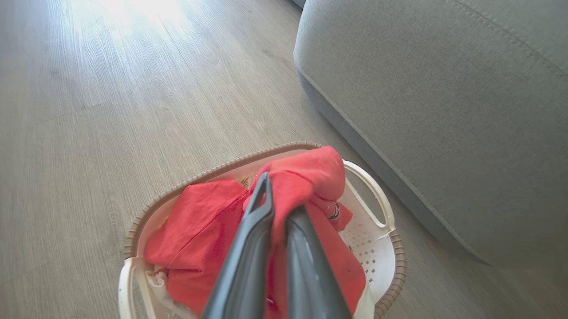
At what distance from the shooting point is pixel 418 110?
299mm

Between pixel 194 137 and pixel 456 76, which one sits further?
pixel 194 137

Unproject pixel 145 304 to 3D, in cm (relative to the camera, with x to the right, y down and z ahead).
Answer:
(-13.8, 15.4, 21.3)

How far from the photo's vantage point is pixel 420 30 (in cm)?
26.4

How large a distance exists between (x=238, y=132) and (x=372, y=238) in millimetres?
353

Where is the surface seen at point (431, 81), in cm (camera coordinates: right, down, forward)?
(19.2, -9.2, 27.3)

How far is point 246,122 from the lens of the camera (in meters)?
0.53

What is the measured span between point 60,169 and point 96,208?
12.5 centimetres

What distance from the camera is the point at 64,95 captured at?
1.655ft

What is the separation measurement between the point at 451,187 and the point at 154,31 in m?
0.86

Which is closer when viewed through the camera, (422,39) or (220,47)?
(422,39)

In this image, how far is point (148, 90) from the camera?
54.5 cm

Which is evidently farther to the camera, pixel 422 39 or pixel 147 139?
pixel 147 139

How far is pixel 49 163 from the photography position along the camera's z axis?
41.4 centimetres

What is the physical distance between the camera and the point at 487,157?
253 mm

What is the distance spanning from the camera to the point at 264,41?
719 millimetres

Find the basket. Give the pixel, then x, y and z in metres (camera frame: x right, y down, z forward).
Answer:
(381, 247), at (0.133, 0.127, 0.287)

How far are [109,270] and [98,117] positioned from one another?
1.116 ft
